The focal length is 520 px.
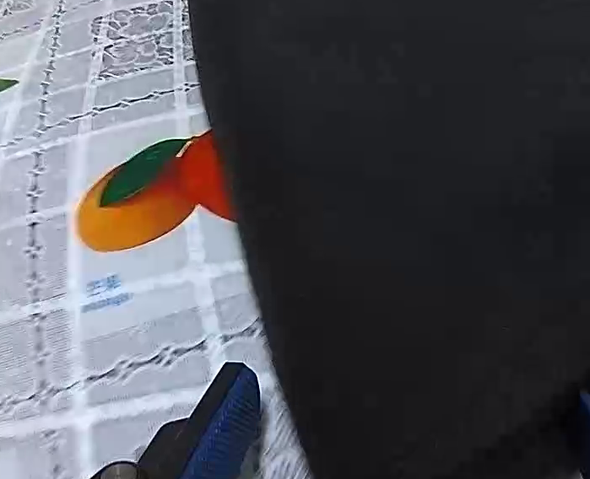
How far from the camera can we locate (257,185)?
0.498 ft

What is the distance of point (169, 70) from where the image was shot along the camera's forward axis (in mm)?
225

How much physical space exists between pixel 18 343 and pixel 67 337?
19mm

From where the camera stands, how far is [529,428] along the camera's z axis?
0.344 feet

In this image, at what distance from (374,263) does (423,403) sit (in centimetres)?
3.8

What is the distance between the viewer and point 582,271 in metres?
0.122

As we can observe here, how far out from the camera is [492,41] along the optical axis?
169 mm

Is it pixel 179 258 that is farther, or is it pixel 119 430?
pixel 179 258

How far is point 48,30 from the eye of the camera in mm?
264

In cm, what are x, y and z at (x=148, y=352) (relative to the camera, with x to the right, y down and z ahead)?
(-4.3, 3.2, 14.4)

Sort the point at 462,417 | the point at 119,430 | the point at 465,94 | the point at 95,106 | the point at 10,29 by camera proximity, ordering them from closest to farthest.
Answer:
1. the point at 462,417
2. the point at 119,430
3. the point at 465,94
4. the point at 95,106
5. the point at 10,29

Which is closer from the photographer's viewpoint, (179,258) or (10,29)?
(179,258)

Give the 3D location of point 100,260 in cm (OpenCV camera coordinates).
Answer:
(-6.5, 0.7, 16.4)

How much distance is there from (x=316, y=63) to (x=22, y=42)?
0.663 feet

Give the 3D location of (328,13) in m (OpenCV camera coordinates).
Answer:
(0.010, -0.082, 0.178)

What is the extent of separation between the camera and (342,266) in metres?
0.132

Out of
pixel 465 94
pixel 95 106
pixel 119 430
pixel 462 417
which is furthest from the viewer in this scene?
pixel 95 106

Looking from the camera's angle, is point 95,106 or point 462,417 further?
point 95,106

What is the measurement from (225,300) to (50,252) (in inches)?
2.68

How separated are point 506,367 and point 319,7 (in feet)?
0.462

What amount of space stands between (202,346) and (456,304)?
0.071 meters

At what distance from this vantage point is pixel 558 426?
106mm

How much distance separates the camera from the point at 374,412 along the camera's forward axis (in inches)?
4.49
